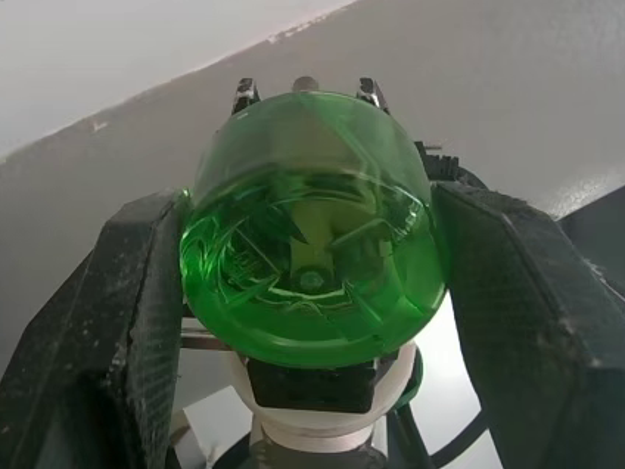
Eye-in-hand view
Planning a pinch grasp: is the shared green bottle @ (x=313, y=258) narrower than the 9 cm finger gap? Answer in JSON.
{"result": true}
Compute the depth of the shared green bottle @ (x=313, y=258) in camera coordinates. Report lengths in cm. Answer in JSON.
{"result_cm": 10}
